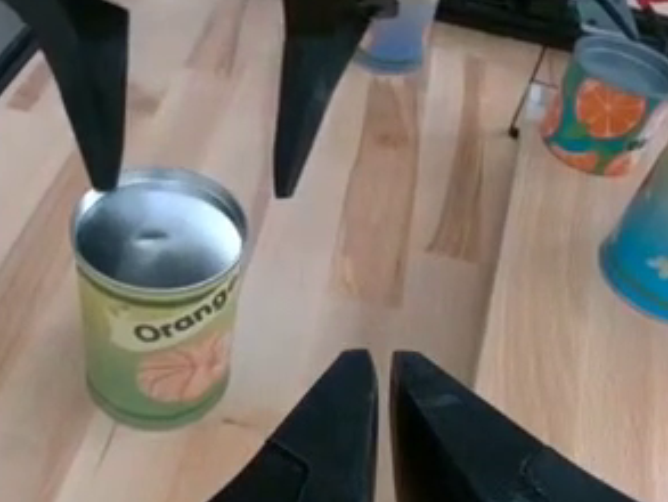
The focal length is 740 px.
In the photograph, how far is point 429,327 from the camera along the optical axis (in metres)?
0.40

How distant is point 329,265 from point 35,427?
0.18 m

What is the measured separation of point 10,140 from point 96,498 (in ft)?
0.80

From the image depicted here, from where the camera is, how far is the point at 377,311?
402 mm

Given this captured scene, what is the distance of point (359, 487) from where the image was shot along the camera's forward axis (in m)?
0.07

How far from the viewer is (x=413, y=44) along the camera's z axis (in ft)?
1.83

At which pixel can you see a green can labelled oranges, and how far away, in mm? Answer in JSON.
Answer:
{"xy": [160, 302], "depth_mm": 271}

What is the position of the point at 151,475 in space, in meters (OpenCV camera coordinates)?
(-0.078, 0.096, 0.316)

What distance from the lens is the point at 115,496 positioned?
0.31 metres

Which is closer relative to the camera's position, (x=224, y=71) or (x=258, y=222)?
(x=258, y=222)

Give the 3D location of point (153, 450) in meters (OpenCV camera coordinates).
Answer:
(-0.079, 0.087, 0.324)

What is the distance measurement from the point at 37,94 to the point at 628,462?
40.7 cm

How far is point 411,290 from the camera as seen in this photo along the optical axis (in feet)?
1.37

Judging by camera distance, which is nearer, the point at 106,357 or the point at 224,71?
the point at 106,357

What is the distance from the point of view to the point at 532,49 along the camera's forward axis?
63.3 cm

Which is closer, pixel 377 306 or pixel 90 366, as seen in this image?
pixel 90 366

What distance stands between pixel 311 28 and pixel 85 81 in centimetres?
8.1

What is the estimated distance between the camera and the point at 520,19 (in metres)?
0.63
